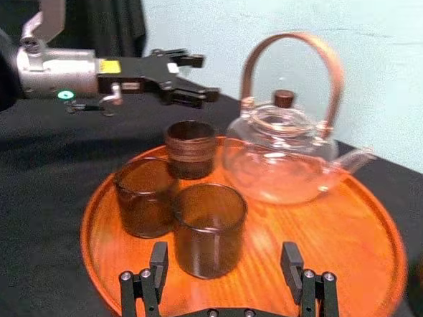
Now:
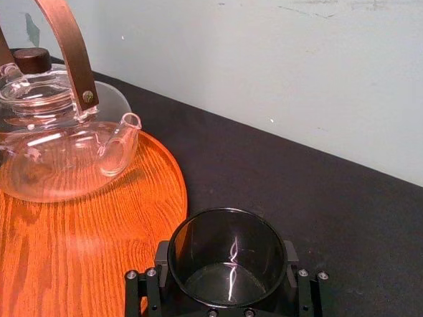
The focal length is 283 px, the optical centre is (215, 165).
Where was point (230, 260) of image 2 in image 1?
out of view
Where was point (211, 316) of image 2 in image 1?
on the gripper
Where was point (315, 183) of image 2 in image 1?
out of view
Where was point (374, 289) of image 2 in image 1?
out of view
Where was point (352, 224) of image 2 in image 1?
out of view
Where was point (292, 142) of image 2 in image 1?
out of view
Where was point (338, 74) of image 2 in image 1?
out of view
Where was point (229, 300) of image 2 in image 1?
out of view
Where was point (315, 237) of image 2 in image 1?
out of view
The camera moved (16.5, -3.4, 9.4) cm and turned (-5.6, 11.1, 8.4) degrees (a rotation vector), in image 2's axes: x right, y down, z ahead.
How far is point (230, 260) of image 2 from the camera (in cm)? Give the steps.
In image 1: out of view, so can't triangulate
Depth by eye: about 20.5 cm
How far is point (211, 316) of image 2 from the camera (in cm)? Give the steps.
In image 1: it moves with the camera, so can't triangulate
Depth by eye: about 12.0 cm
